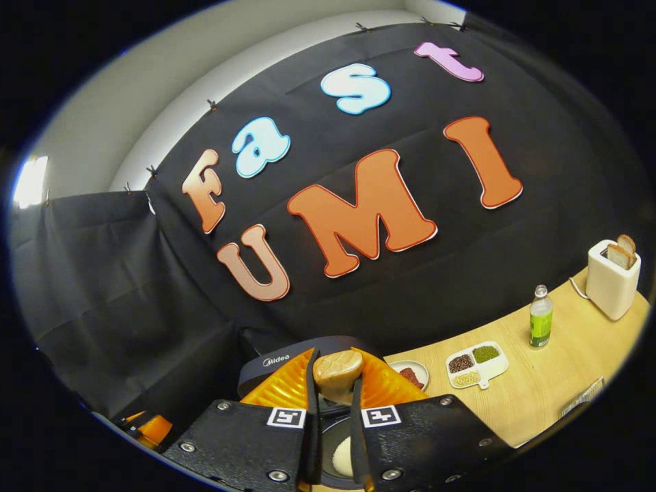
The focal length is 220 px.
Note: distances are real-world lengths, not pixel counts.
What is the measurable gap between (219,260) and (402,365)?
2.845 ft

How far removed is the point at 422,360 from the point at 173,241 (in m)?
1.250

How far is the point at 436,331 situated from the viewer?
641mm

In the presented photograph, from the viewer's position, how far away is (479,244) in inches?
21.11

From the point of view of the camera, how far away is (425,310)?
2.093ft

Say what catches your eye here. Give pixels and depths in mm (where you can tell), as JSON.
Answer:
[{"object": "tray", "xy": [475, 365], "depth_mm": 398}, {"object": "toaster", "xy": [612, 277]}, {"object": "bottle", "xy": [539, 318]}, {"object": "round plate", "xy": [411, 374], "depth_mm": 507}]

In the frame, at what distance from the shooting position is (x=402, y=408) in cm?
5.8

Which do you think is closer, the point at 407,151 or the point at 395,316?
the point at 407,151

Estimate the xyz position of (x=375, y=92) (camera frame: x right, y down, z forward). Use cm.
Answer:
(14.6, -54.5, 50.9)

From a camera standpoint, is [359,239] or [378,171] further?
[359,239]

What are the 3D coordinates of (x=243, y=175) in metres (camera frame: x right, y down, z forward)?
(-0.309, -0.293, 0.722)

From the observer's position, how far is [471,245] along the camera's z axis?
0.546 m

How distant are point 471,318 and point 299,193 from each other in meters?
0.745

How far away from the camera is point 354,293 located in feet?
2.310

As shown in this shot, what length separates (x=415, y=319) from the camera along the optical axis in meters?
0.657

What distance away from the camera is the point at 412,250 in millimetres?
606

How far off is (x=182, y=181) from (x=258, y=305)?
0.774 metres

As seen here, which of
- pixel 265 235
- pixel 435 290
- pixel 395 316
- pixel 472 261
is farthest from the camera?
pixel 265 235
